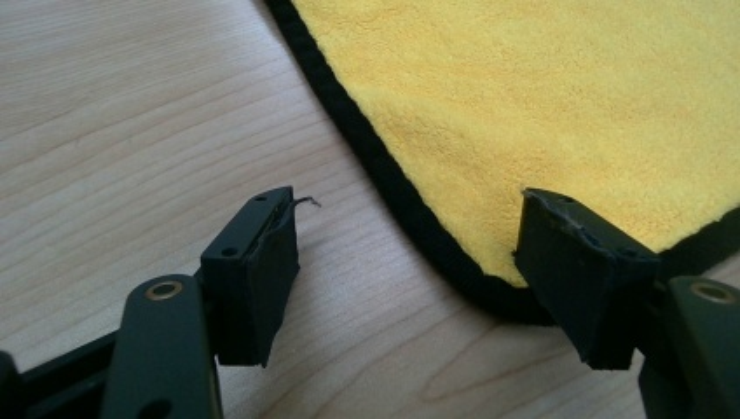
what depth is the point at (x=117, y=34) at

5.9 inches

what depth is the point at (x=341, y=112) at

5.3 inches

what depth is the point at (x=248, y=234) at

2.9 inches

